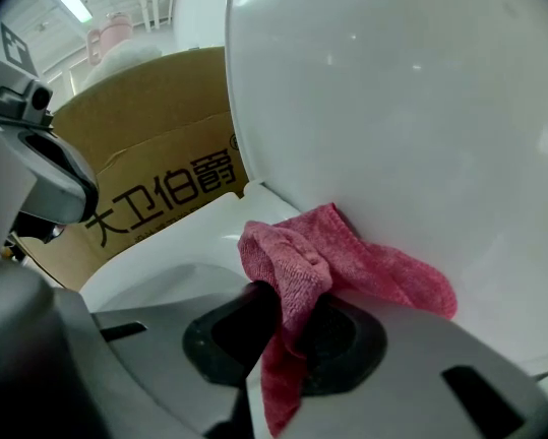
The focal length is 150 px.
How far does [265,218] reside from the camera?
0.173 metres

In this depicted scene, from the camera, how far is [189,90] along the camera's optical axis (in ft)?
0.651

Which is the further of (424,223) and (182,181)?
(182,181)

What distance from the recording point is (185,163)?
0.270 m

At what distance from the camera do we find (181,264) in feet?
0.578

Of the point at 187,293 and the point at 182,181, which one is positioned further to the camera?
the point at 182,181

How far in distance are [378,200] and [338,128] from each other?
50mm

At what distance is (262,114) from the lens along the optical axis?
0.136 meters

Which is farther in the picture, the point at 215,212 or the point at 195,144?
the point at 195,144

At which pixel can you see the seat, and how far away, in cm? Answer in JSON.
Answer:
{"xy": [160, 266], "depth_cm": 17.3}

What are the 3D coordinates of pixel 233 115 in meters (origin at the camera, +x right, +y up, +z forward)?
(-0.057, 0.138, 0.176)

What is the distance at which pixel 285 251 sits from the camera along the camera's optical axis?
0.097 m

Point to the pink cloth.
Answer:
(333, 262)

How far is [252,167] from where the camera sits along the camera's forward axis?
0.220m

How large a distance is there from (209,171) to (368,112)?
31.0 centimetres

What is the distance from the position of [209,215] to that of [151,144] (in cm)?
18.1

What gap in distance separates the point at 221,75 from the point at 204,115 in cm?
8.1

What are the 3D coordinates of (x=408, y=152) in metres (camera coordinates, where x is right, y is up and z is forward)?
(0.061, 0.030, 0.051)

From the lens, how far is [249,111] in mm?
152
